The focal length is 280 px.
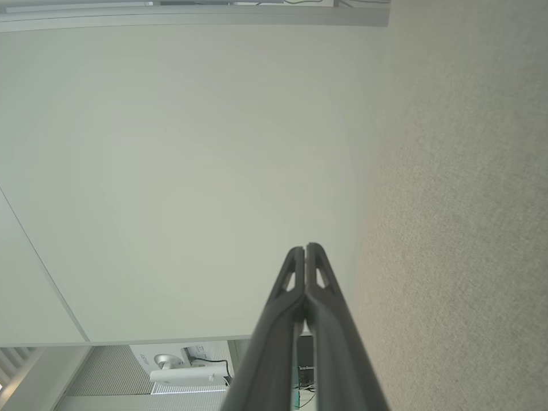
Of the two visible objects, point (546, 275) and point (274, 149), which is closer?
point (546, 275)

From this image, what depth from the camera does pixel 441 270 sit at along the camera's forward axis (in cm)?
18.9

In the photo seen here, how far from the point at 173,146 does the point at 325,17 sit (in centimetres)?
44.5

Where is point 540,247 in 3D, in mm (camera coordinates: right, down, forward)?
(122, 19, 114)

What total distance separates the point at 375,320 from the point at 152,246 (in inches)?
25.65

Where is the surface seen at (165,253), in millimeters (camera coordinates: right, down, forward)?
(-302, 137, 815)

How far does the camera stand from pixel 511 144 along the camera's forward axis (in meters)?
0.133

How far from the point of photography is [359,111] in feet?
2.195

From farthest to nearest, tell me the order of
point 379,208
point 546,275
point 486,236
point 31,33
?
point 31,33 → point 379,208 → point 486,236 → point 546,275

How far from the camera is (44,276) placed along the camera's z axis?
0.826 meters

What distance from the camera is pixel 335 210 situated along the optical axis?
760mm

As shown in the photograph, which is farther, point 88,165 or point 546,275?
point 88,165

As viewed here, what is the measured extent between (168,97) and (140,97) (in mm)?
59

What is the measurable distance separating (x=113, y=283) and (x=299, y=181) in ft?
2.023

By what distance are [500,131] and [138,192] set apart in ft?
2.488

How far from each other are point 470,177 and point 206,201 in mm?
673

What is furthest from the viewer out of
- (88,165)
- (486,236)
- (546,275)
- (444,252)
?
(88,165)

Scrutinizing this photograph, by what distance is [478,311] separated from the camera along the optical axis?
0.151 m

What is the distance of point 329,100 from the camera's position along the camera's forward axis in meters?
0.667

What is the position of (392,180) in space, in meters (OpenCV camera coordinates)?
(0.131, -0.028, 0.302)

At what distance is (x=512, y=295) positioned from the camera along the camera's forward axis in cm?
12.8

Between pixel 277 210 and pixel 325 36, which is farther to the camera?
pixel 277 210

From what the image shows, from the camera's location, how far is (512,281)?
128mm
